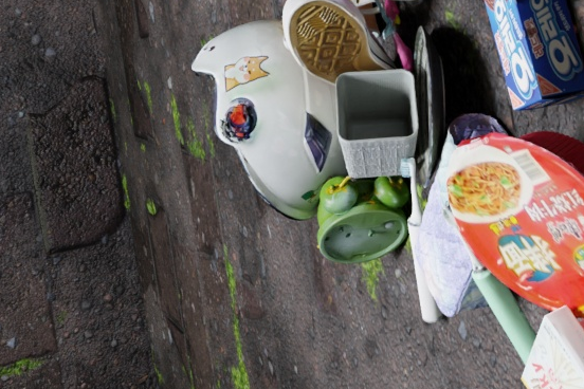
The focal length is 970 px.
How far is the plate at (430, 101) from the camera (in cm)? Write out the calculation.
Opposite edges: (421, 26), (424, 195)
True size parallel to the image plane: about 18.7 cm
Size in pixels = sqrt((424 - 421)^2 + (195 - 26)^2) = 169 px
Distance = focal length * true size / size in pixels = 970 * 18.7 / 169 = 107.3 cm
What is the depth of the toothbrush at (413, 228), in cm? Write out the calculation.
Opposite edges: (405, 159), (432, 323)
True size parallel to the image plane: about 19.7 cm
Size in pixels = sqrt((432 - 405)^2 + (323 - 159)^2) = 166 px
Distance = focal length * true size / size in pixels = 970 * 19.7 / 166 = 115.1 cm
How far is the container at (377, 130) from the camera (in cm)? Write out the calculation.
Opposite edges: (377, 70), (377, 177)
True size parallel to the image plane: about 12.5 cm
Size in pixels = 177 - 70 = 107 px
Distance = focal length * true size / size in pixels = 970 * 12.5 / 107 = 113.3 cm
